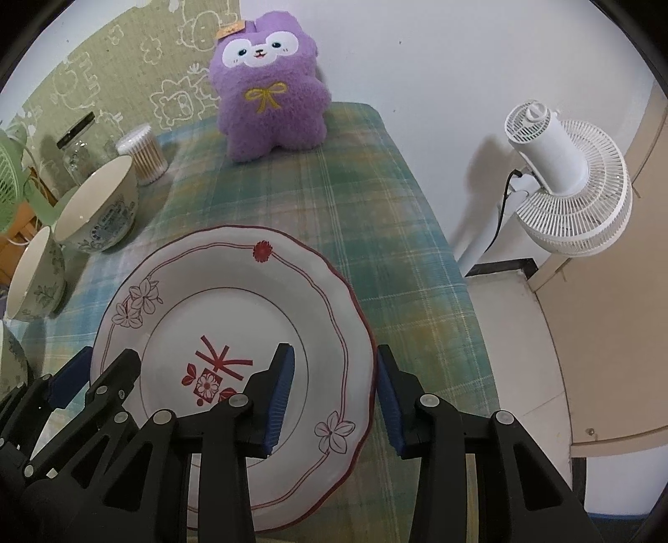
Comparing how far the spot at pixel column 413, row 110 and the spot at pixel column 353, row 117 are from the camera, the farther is the spot at pixel column 413, row 110.
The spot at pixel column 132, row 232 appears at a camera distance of twenty-two centimetres.
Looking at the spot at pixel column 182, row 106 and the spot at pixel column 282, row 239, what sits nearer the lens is the spot at pixel column 282, row 239.
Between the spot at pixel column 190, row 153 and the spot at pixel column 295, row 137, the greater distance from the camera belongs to the spot at pixel column 190, row 153.
